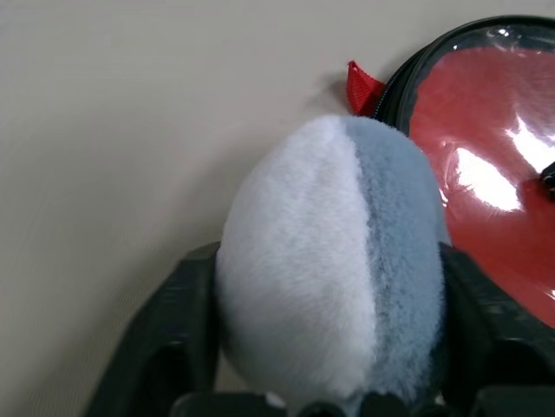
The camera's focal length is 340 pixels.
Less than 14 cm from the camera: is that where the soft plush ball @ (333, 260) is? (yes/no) Yes.
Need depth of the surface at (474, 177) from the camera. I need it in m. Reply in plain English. From the viewpoint of this photo, the surface at (474, 177) is 0.148 m away.
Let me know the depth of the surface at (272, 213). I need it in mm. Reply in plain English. In camera coordinates, the surface at (272, 213) has a depth of 72 mm.
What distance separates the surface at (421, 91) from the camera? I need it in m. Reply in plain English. From the viewpoint of this photo, the surface at (421, 91) is 0.156 m away.
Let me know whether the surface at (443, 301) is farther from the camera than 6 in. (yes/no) No.
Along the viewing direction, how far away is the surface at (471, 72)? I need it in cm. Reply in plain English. The distance between the lens and the surface at (471, 72) is 16.5 cm.
